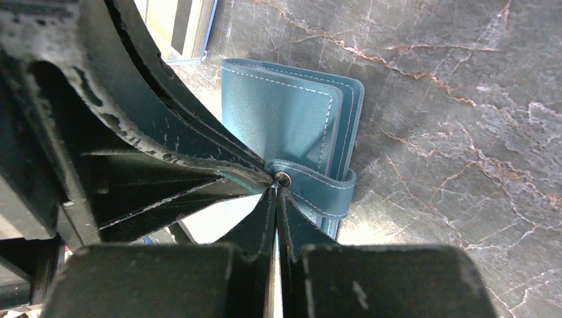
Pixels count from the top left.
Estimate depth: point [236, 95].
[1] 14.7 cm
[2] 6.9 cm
1
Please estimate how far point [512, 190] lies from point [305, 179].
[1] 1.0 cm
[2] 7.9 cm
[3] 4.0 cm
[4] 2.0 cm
2
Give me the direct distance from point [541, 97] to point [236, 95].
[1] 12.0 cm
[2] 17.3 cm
1
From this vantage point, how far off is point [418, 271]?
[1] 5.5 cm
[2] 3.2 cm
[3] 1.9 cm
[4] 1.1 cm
2
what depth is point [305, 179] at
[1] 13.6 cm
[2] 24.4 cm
1
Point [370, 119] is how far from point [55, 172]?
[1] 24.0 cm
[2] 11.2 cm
2
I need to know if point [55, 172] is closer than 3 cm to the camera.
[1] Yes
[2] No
2
